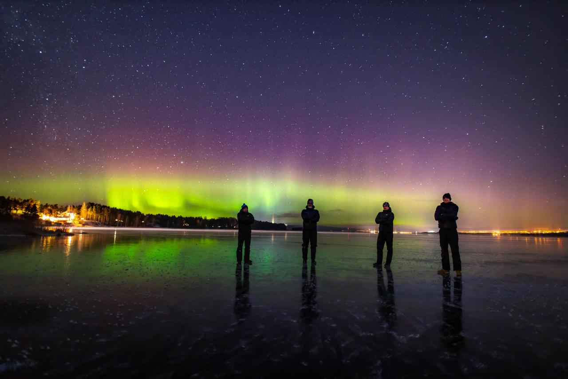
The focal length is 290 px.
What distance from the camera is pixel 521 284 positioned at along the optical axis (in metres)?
6.73

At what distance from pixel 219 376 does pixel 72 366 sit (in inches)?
52.3

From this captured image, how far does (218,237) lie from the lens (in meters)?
32.6

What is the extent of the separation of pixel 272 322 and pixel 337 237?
134 ft

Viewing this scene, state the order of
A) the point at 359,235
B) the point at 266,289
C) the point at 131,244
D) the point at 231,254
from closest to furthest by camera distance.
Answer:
the point at 266,289 < the point at 231,254 < the point at 131,244 < the point at 359,235

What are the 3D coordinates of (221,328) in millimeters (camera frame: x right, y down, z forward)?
(-770, 1700, 3549)

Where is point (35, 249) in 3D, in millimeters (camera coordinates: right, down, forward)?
(-11323, 2737, 13180)

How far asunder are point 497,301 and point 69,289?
778 cm

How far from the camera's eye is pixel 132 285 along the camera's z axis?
5.95 metres

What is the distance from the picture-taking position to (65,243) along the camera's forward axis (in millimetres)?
17578

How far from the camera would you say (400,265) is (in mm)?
9992

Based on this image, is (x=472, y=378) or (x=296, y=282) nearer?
(x=472, y=378)

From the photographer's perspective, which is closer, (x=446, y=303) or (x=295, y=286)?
(x=446, y=303)

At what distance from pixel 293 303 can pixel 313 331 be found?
1.27m

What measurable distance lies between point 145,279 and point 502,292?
7544mm

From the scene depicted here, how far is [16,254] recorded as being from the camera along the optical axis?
10.8m

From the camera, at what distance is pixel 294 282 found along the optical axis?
21.7 ft

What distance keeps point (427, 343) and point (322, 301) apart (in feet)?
6.48

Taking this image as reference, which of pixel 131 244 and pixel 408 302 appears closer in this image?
pixel 408 302

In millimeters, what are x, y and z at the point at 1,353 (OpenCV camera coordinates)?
(-2744, 1589, 2812)

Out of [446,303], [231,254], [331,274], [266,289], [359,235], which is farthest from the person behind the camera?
[359,235]

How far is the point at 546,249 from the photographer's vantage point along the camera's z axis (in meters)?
20.9

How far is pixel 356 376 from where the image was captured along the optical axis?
8.05ft
